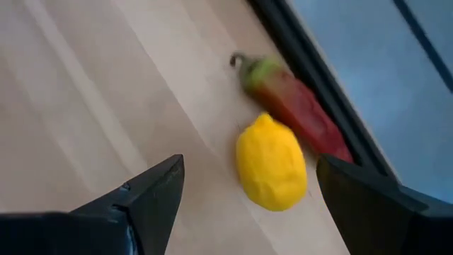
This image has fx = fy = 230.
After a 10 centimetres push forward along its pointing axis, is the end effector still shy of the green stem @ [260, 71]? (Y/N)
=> N
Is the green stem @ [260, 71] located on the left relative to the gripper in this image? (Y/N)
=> N
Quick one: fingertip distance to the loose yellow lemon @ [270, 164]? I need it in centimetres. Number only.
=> 4.5
